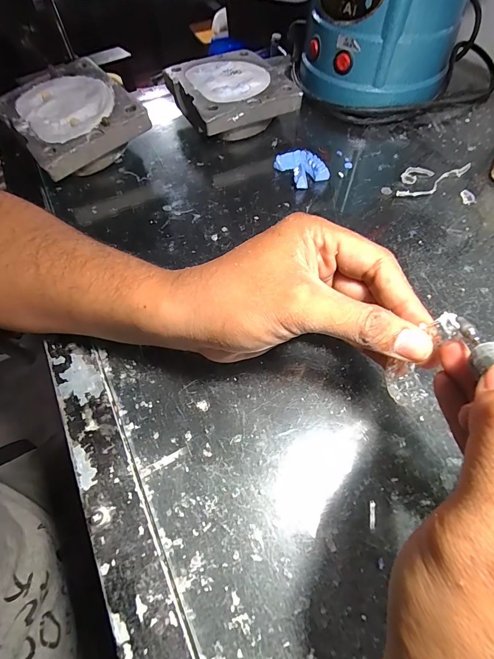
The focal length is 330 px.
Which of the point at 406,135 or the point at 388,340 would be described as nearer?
the point at 388,340

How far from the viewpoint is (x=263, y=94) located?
345mm

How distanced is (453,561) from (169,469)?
0.502 ft

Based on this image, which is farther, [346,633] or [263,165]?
[263,165]

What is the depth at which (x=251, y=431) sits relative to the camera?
0.691 feet

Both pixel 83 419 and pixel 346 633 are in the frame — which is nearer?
pixel 346 633

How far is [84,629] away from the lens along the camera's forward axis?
334 mm

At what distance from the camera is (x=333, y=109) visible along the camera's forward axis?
0.39 m

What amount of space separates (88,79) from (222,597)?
0.47 m

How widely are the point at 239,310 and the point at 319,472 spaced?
0.365 ft

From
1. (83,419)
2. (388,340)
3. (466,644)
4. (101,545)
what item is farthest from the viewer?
(83,419)

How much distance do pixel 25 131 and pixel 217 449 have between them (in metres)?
0.36

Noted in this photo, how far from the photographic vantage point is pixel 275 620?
163 mm

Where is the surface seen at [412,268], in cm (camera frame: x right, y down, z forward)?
(13.8, -5.1, 27.7)

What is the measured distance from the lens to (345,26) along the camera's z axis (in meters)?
0.34

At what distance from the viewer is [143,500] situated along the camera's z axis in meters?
0.19

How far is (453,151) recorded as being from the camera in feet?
1.18

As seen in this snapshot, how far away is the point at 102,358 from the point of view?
240 millimetres

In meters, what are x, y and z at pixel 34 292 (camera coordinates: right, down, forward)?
(-0.131, -0.023, 0.204)

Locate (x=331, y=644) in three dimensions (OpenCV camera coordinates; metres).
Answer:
(0.040, 0.150, 0.158)

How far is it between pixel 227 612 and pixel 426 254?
0.29m

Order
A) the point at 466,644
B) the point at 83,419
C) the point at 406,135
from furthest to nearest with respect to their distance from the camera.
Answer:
the point at 406,135 > the point at 83,419 > the point at 466,644

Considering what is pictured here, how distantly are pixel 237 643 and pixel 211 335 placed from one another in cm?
14.8
